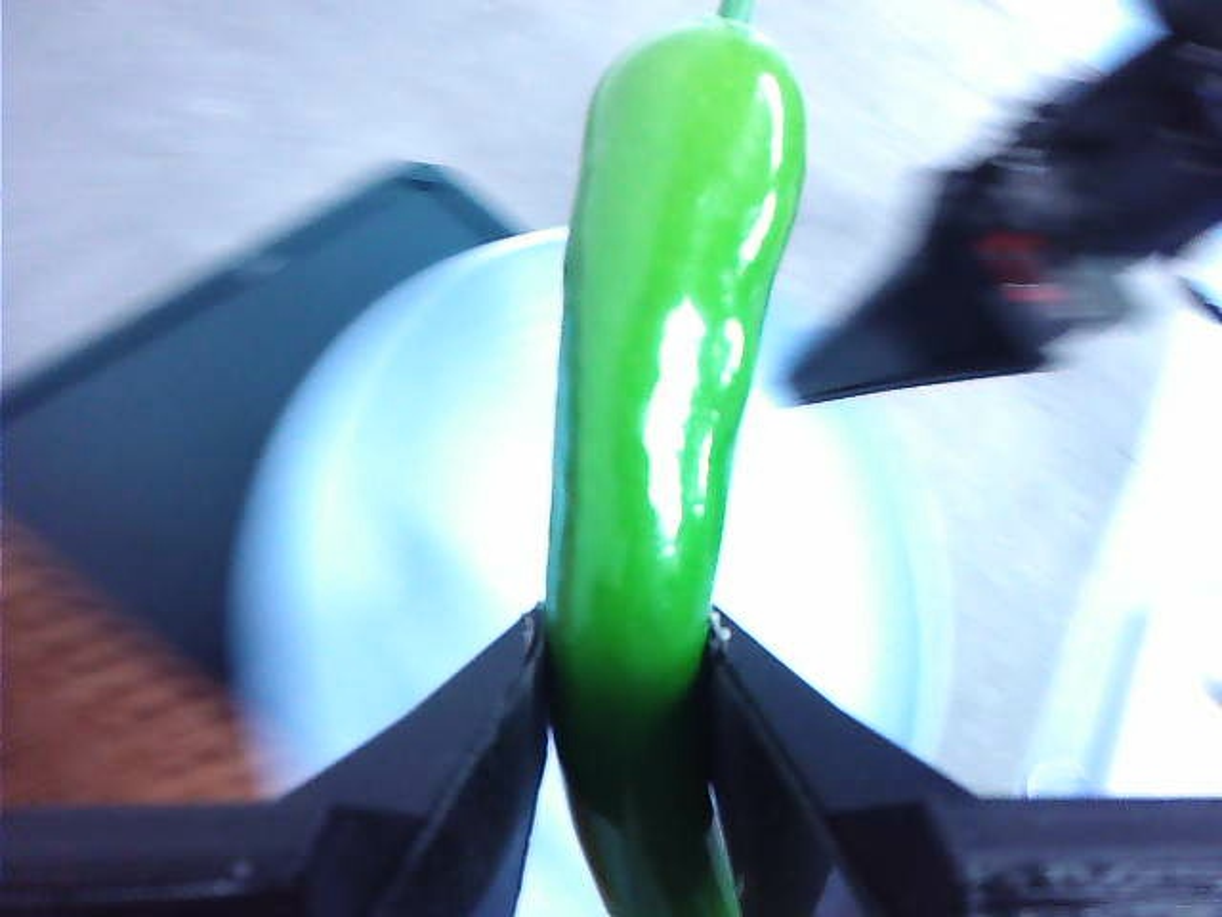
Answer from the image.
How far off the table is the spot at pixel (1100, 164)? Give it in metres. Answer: 0.208
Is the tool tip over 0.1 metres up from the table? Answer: yes
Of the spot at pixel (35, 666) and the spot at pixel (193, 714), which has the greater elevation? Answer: spot at pixel (193, 714)
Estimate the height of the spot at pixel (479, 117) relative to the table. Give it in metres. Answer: 0.000
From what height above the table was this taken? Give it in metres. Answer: 0.341
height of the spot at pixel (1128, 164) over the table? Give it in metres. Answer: 0.213
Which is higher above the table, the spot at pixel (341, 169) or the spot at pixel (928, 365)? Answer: spot at pixel (928, 365)
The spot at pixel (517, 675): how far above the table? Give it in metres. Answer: 0.238
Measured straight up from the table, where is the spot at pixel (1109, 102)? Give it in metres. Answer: 0.219
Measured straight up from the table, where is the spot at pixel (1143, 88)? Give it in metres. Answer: 0.227
